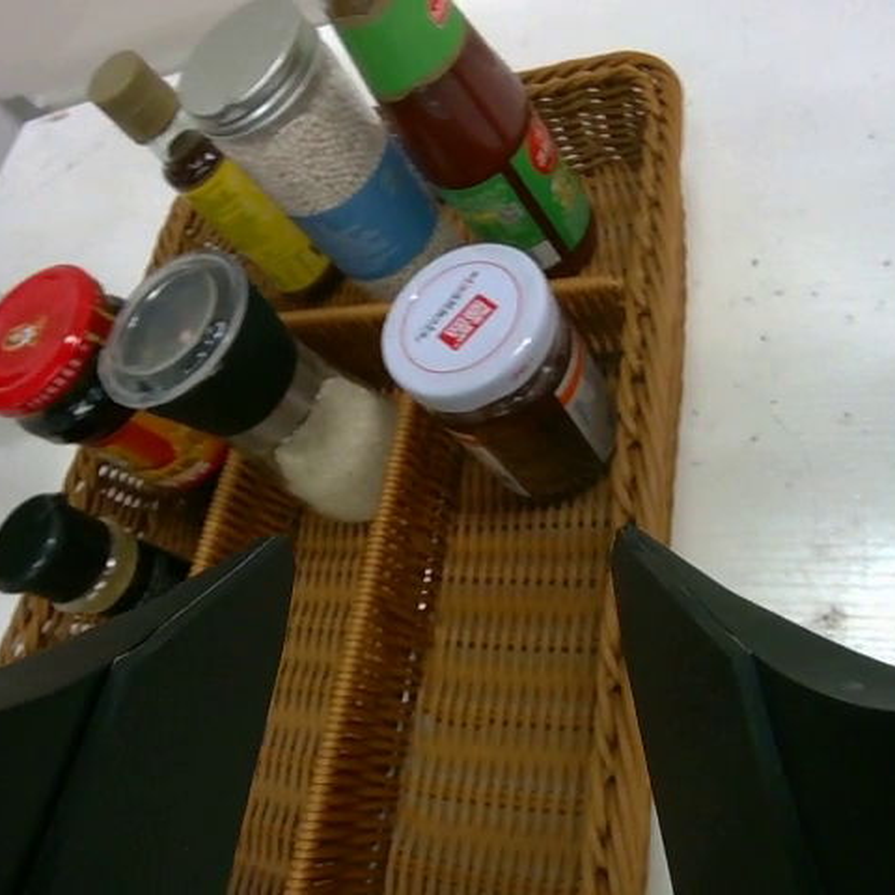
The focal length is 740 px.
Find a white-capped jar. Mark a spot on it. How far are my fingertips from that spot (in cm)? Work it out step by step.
Where the fingertips would meet: at (450, 549), depth: about 14.9 cm
White-capped jar: at (481, 345), depth: about 23.8 cm
Ahead = object depth - fingertip depth = 23.8 - 14.9 = 8.9 cm
Right of the fingertips: about 0.7 cm
Down from the fingertips: about -5.4 cm
Straight-line distance = sqrt(ahead^2 + right^2 + down^2) = sqrt(8.9^2 + 0.7^2 + (-5.4)^2) = 10.4 cm
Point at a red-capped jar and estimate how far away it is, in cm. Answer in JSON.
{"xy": [34, 353], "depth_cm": 27.3}
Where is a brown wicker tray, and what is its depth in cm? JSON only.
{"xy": [454, 746], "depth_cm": 28.6}
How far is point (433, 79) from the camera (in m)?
0.25
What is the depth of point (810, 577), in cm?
26.7
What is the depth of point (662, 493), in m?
0.25
